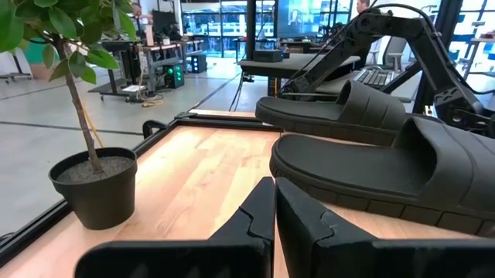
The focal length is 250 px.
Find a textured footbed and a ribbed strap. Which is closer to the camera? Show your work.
Textured footbed: at (368, 178), depth ≈ 21.5 cm
Ribbed strap: at (373, 109), depth ≈ 33.0 cm
Compare the depths: 21.5 < 33.0
Answer: textured footbed
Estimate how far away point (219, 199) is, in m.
0.470
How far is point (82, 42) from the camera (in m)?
0.272
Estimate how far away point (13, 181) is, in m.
1.951
